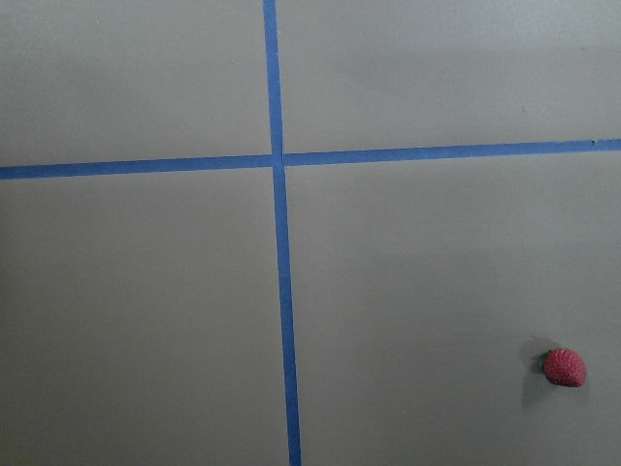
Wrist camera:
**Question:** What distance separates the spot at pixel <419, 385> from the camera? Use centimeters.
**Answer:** 37.4cm

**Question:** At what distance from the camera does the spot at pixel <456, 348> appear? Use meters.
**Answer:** 0.375m

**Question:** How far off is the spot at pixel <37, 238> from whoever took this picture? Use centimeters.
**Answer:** 35.0cm

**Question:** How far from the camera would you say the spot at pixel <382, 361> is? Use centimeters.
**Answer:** 37.1cm

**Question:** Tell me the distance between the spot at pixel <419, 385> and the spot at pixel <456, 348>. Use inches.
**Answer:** 1.7in

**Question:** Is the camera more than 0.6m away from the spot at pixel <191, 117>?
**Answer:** no

